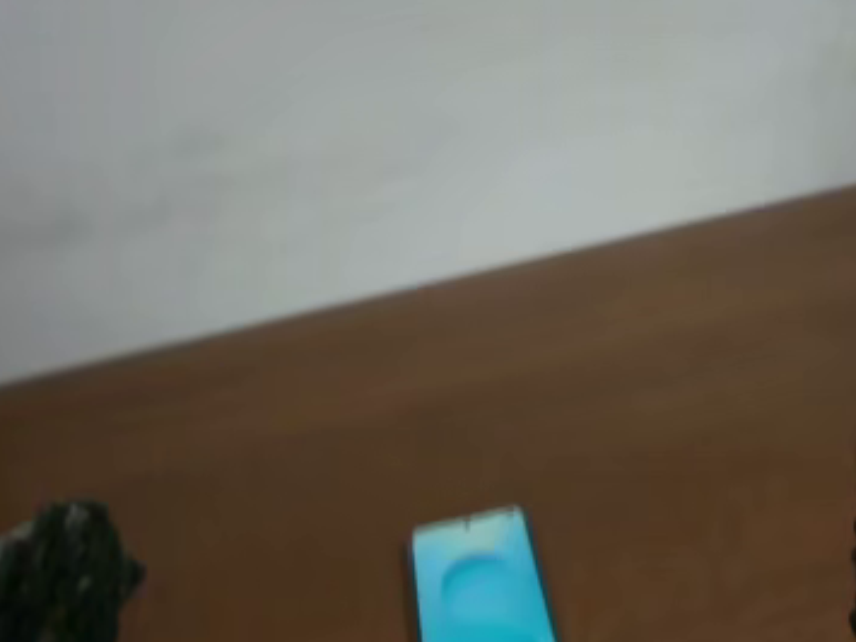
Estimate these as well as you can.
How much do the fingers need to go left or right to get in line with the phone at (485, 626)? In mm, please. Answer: left: 5
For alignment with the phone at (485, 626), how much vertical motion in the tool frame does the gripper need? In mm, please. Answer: down: 277
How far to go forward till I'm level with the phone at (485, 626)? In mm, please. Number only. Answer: 211
